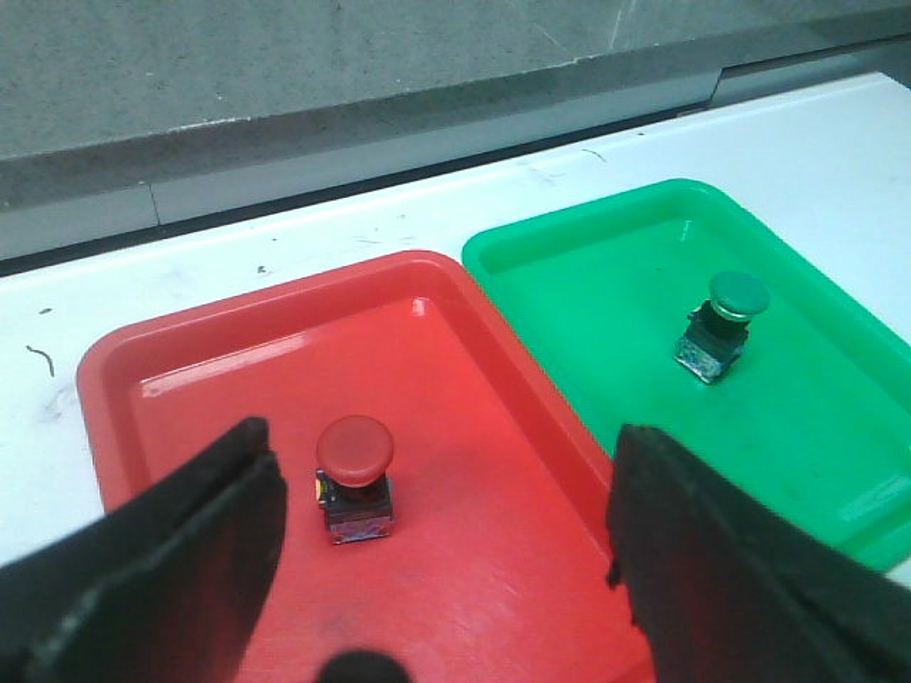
Question: Would the green cap go between two walls 1 in apart?
1) No
2) Yes
Answer: 1

